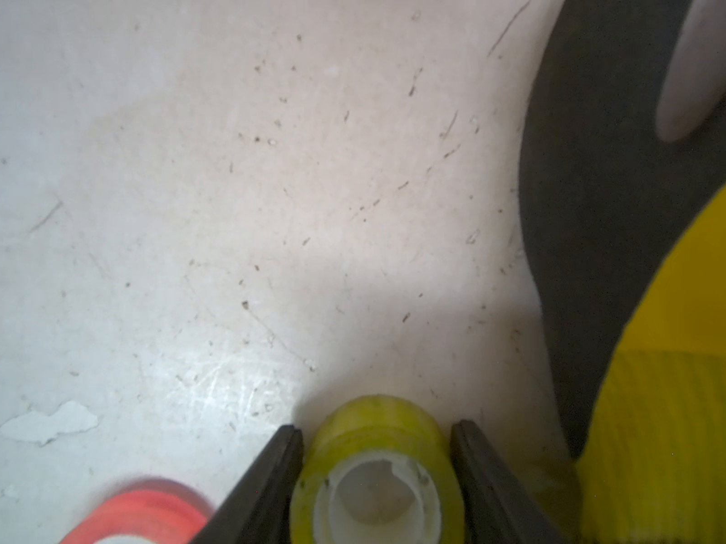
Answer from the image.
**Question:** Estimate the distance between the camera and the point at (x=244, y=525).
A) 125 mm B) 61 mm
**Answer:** B

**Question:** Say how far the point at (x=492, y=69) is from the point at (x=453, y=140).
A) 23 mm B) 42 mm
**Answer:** A

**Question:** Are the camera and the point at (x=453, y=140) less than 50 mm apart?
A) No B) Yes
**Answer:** A

